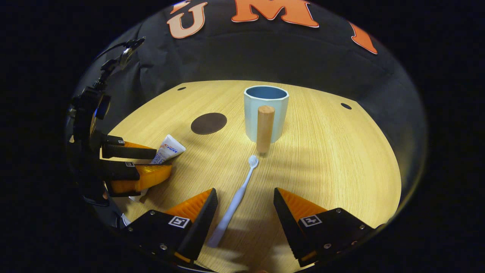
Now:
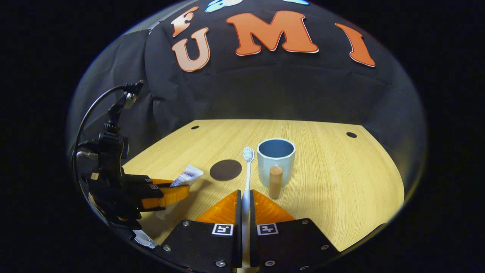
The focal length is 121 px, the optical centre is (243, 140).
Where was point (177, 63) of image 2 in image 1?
[169, 32]
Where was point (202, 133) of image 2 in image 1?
[189, 93]
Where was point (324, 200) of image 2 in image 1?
[320, 164]
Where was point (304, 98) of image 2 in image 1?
[299, 64]
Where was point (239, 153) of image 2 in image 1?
[225, 107]
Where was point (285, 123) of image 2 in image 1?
[277, 86]
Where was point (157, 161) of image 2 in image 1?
[138, 123]
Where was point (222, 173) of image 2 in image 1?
[204, 125]
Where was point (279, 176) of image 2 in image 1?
[269, 116]
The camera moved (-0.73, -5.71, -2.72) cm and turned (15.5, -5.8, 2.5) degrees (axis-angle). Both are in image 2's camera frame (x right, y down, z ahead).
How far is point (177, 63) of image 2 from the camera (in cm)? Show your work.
Same point in image 1: (169, 32)
Lens distortion: too large to triangulate
Depth by eye ≈ 53.2 cm
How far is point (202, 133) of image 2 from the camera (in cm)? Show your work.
Same point in image 1: (189, 93)
Lens distortion: too large to triangulate
Depth by eye ≈ 58.5 cm
